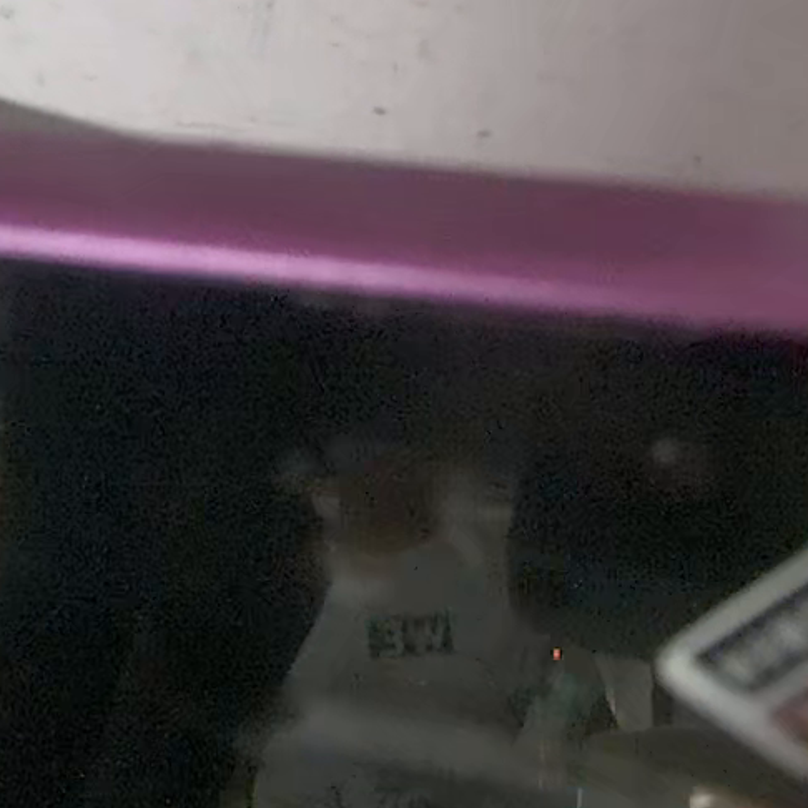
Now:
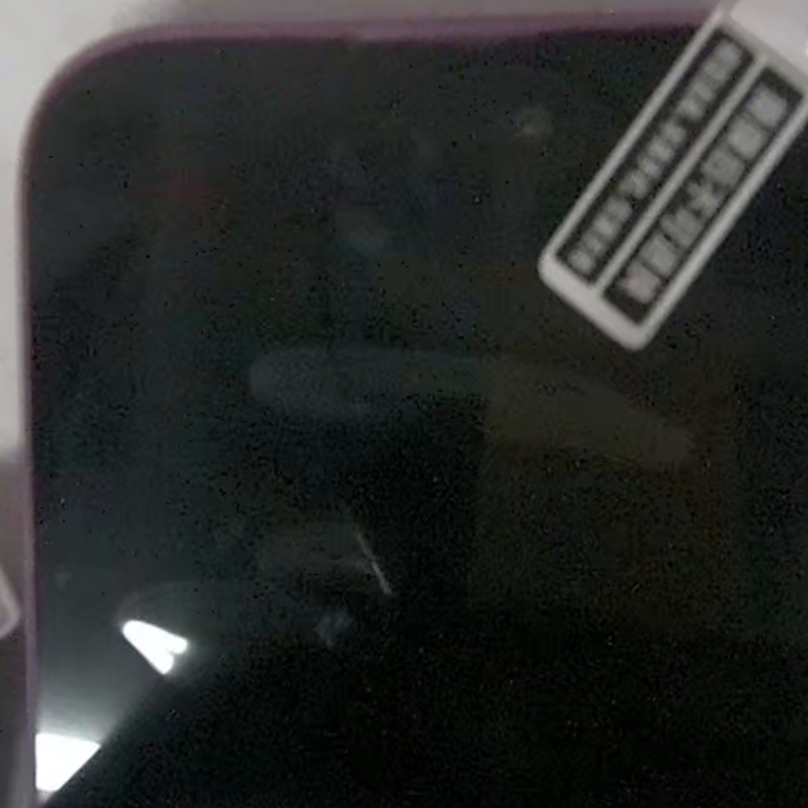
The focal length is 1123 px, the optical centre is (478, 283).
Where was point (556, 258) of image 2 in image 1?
moved
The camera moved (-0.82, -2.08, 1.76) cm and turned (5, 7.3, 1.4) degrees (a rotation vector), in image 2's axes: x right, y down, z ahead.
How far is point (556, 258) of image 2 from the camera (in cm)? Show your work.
Same point in image 1: it moved, so can't triangulate
Estimated depth ≈ 8.8 cm
